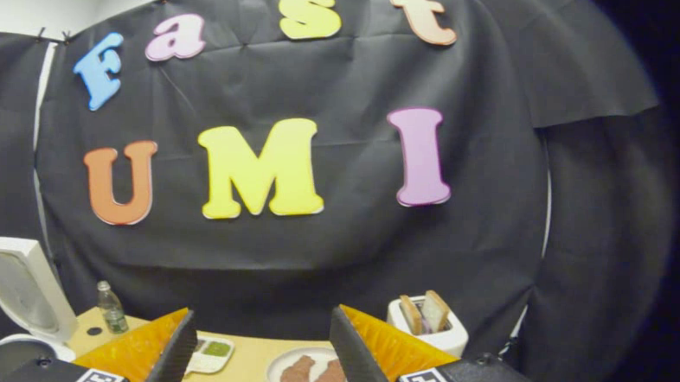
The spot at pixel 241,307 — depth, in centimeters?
73.4
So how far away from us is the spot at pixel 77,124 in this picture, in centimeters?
65.1
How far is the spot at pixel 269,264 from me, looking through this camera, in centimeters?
74.6
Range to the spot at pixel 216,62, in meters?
0.747
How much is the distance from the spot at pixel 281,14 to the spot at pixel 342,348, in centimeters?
103.4
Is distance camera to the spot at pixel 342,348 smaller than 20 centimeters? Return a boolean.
True
